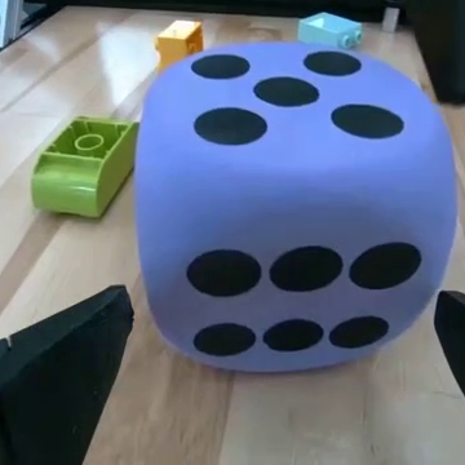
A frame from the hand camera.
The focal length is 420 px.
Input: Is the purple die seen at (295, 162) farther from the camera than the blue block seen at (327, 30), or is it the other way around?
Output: blue block
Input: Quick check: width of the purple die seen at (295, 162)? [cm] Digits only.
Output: 7.3
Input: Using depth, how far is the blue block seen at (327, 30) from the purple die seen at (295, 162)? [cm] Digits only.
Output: 28.0
